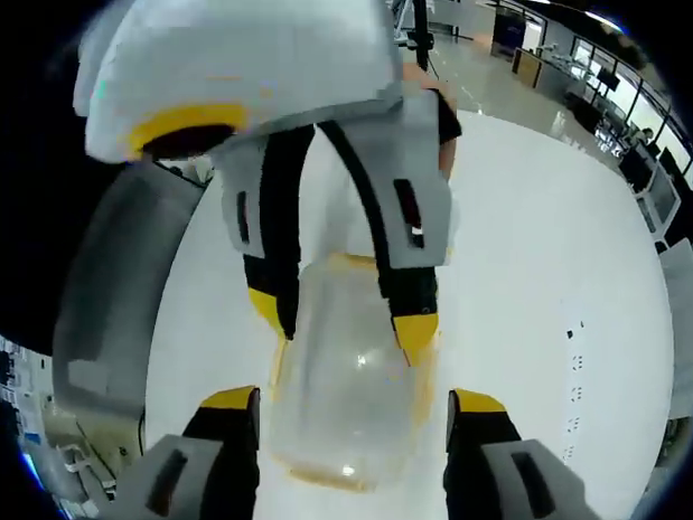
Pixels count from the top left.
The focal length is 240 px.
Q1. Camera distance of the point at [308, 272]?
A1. About 10.5 in.

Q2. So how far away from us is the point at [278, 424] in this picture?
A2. About 7.6 in.

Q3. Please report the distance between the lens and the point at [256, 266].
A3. About 4.5 in.

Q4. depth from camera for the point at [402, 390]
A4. About 7.8 in.

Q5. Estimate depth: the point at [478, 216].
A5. About 11.1 in.

